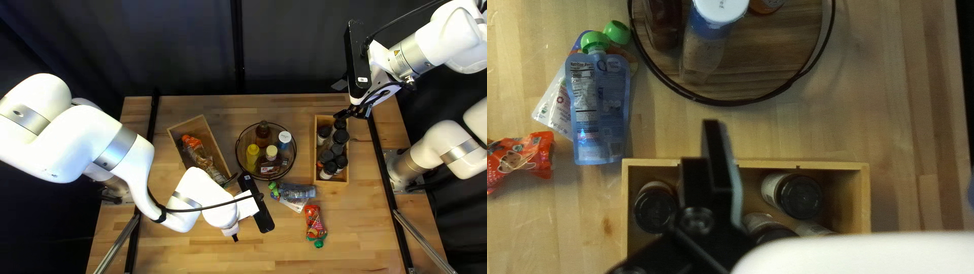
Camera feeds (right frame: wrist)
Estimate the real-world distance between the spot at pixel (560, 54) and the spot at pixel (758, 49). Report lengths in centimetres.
Around 24.0cm.
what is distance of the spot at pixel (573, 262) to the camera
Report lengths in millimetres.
Somewhere near 535mm.
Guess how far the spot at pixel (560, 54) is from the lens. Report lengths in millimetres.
Looks like 533mm.
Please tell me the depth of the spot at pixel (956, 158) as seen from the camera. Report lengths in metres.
That's 0.616m.
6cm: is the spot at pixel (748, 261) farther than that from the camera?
Yes.
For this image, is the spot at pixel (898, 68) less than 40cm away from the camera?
No.
